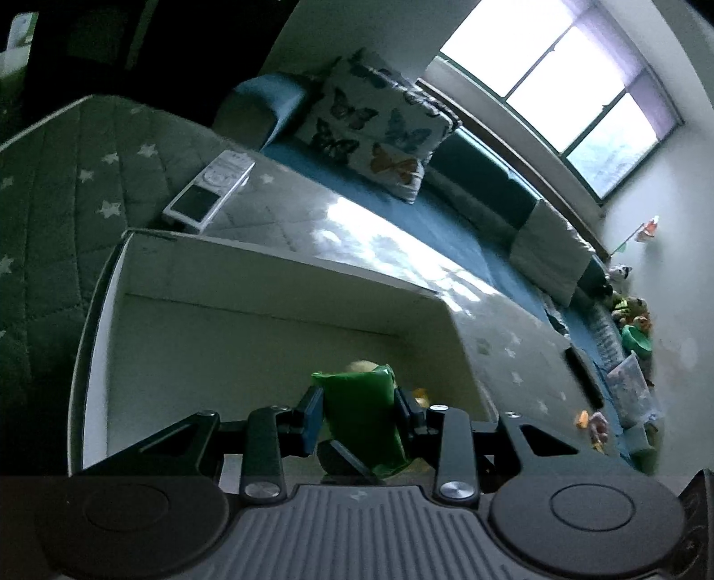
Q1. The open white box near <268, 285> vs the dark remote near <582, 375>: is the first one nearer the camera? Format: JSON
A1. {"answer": true}

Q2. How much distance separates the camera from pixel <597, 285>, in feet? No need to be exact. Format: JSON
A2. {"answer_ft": 6}

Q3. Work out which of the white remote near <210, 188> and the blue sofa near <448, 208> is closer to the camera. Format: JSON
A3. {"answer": "white remote"}

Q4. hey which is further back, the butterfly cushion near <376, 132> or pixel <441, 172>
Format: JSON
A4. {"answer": "pixel <441, 172>"}

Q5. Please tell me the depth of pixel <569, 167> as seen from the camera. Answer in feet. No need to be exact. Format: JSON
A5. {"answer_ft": 7}

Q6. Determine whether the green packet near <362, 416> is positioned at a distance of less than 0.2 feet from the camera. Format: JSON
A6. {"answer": false}

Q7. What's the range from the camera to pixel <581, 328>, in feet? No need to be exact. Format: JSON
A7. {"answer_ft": 6}

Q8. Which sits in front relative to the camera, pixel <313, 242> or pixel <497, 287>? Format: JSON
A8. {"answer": "pixel <313, 242>"}

